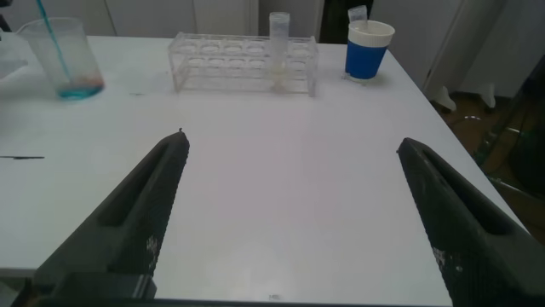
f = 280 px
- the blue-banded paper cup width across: 0.06 meters
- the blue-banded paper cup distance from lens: 0.46 meters
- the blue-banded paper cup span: 0.11 meters
